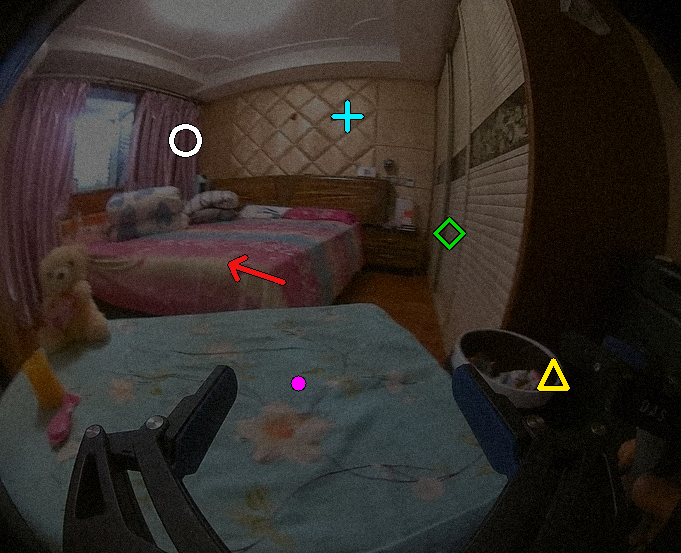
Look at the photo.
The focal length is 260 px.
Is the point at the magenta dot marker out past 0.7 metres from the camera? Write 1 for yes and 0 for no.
0

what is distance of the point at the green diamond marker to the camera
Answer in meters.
1.67

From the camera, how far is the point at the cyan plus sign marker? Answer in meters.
2.31

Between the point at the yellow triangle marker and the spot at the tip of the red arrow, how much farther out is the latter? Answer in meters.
0.54

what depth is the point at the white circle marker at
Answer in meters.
2.40

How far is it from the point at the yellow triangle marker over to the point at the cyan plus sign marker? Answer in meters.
2.81

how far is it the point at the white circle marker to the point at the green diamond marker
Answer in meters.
3.08

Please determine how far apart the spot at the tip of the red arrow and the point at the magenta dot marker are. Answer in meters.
0.65

